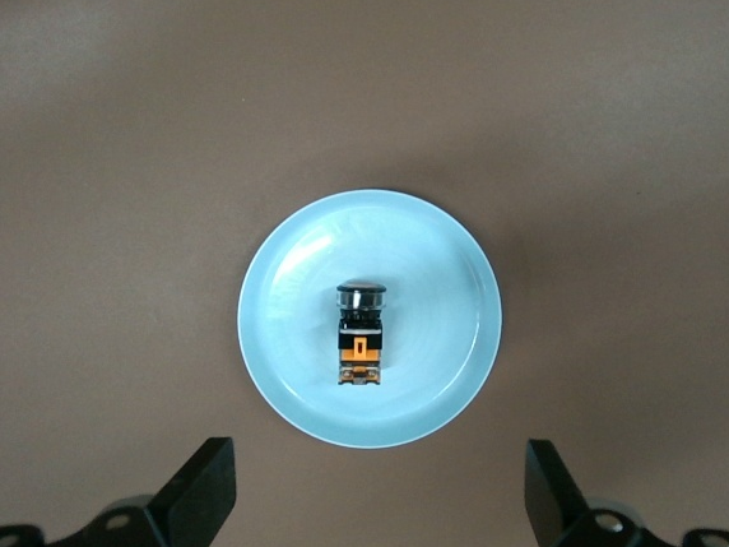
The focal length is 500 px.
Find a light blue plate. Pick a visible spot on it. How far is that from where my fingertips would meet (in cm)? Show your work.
Where the fingertips would meet: pixel (380, 466), depth ≈ 16.4 cm
Light blue plate: pixel (391, 239), depth ≈ 35.3 cm
Forward = object depth - fingertip depth = 35.3 - 16.4 = 18.9 cm
Right of the fingertips ≈ -0.4 cm
Down from the fingertips ≈ -9.1 cm
Straight-line distance = √(forward² + right² + down²) = √(18.9² + (-0.4)² + (-9.1)²) = 21.0 cm
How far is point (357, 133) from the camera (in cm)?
34.9
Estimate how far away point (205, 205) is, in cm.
34.7
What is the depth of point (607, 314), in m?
0.381
